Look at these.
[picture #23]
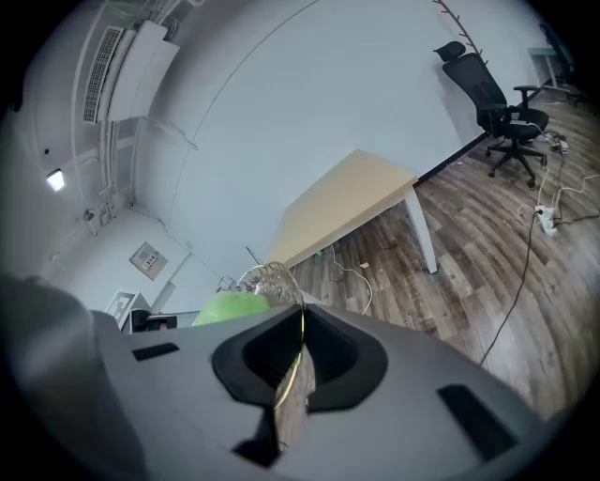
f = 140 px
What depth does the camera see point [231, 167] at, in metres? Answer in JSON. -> {"result_m": 1.38}
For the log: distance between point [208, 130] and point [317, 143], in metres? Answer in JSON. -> {"result_m": 1.16}
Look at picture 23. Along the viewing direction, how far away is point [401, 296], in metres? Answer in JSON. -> {"result_m": 0.82}
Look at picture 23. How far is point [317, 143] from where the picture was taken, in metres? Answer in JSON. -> {"result_m": 1.16}
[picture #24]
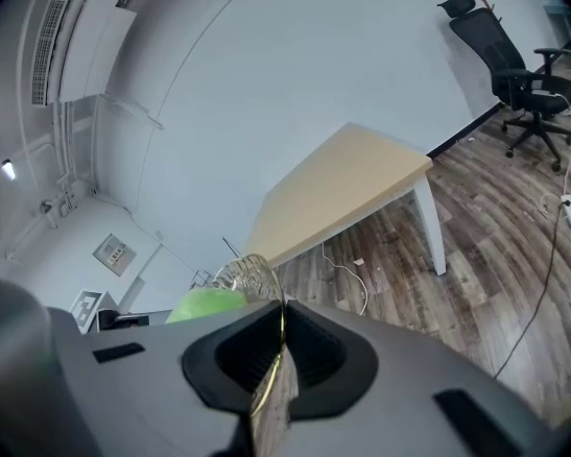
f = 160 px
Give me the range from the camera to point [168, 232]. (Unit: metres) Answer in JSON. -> {"result_m": 2.18}
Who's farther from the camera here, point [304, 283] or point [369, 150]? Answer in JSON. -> {"result": "point [304, 283]"}
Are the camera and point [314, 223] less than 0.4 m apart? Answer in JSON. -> {"result": false}
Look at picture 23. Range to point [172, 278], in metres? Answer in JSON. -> {"result_m": 1.90}
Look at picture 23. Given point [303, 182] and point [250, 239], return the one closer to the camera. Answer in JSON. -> {"result": "point [303, 182]"}
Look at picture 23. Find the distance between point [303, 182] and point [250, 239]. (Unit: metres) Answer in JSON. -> {"result_m": 1.17}
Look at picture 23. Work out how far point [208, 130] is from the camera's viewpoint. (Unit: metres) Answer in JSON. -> {"result_m": 1.12}
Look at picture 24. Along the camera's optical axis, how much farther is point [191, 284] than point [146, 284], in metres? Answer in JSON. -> {"result_m": 0.48}
